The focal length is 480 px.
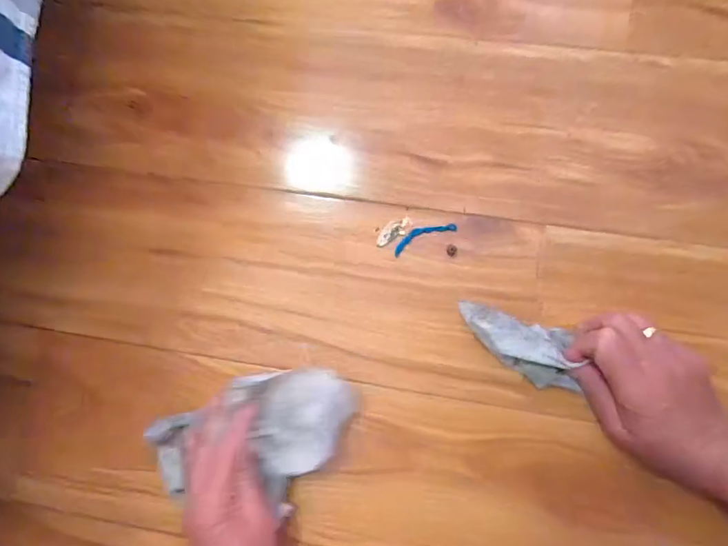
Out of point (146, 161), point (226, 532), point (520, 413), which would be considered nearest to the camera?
point (226, 532)

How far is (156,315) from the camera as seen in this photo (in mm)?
429

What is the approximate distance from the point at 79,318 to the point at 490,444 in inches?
14.22

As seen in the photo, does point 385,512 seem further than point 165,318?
No

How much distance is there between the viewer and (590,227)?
38.3 centimetres

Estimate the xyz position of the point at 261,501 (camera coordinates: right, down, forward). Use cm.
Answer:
(-7.5, 16.8, 35.2)

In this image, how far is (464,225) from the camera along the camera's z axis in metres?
0.39

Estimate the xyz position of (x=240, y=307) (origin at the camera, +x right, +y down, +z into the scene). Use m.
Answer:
(-0.109, 0.031, 0.423)

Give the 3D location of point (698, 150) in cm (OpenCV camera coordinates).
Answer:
(26.6, -9.8, 38.2)

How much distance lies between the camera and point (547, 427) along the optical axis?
0.37 metres

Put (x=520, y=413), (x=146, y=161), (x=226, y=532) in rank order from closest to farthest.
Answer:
(x=226, y=532)
(x=520, y=413)
(x=146, y=161)

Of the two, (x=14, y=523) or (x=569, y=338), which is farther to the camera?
(x=14, y=523)

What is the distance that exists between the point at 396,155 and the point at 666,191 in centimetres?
21.8

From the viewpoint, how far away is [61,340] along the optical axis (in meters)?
0.41

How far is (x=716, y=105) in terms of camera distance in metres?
0.38

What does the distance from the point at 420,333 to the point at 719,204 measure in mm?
257

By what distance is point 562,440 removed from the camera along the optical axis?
36.4 centimetres

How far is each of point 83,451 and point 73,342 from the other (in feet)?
0.32

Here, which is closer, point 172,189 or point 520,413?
point 520,413

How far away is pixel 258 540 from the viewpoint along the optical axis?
0.34 m

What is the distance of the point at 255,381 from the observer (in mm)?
377

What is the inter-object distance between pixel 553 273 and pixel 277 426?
0.25 metres

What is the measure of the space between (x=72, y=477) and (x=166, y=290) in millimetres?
178
